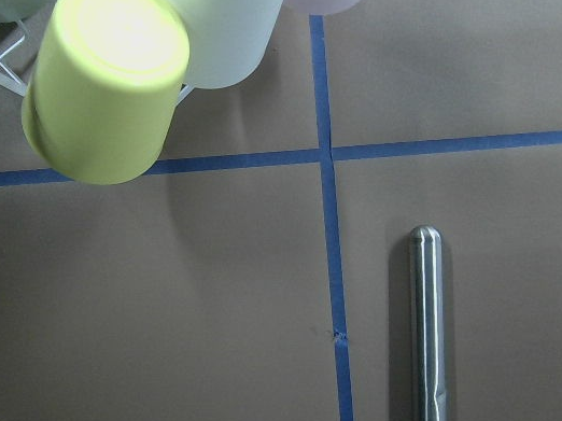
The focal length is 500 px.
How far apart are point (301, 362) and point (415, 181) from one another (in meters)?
0.155

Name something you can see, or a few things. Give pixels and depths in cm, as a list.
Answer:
- metal muddler (429, 360): 35.1 cm

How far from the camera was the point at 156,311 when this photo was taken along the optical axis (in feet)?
1.160

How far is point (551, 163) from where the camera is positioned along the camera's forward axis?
378mm

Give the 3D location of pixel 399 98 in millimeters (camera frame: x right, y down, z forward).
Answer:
(86, -81, 369)

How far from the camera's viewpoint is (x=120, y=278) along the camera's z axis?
352 mm

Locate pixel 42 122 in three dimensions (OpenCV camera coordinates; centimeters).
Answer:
(-11.3, -4.2, 23.5)

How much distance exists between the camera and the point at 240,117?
0.360 meters

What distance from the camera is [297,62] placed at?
1.194ft

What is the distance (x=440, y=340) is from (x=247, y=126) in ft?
0.669

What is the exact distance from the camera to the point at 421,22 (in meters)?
0.371

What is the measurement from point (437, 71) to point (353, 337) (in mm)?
203

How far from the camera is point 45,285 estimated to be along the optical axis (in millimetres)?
347

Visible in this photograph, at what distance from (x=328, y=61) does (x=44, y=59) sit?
20.9 centimetres

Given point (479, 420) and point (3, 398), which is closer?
point (3, 398)

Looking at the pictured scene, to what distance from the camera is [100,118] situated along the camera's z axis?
218 millimetres
